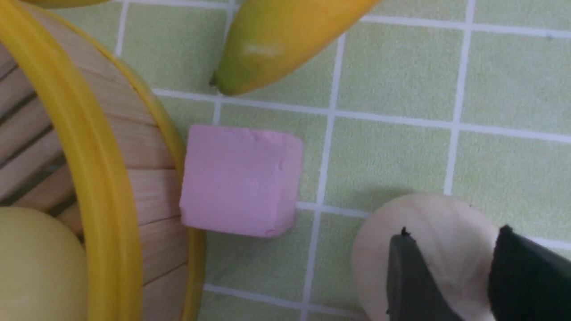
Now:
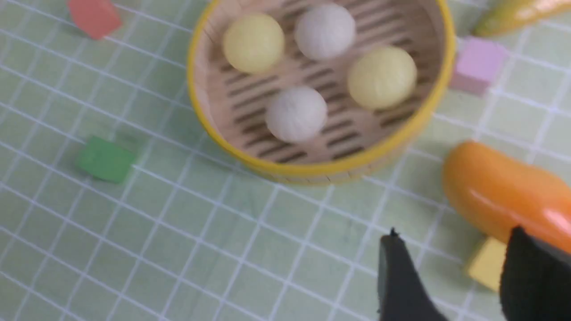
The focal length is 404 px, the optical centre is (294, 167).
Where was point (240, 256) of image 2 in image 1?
out of view
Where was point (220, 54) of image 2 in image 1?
out of view
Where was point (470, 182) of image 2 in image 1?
out of view
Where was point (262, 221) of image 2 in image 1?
out of view
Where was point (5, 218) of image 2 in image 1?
out of view
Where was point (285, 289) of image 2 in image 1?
out of view
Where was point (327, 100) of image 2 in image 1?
out of view
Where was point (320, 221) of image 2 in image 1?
out of view
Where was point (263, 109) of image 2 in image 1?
out of view
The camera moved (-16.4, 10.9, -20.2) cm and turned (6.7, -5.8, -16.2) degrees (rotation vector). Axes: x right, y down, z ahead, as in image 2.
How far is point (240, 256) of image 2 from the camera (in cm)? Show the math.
In image 1: out of view, so can't triangulate
Estimated depth: about 38.3 cm
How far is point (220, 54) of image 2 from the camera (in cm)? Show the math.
In image 1: out of view, so can't triangulate
Estimated depth: about 39.7 cm
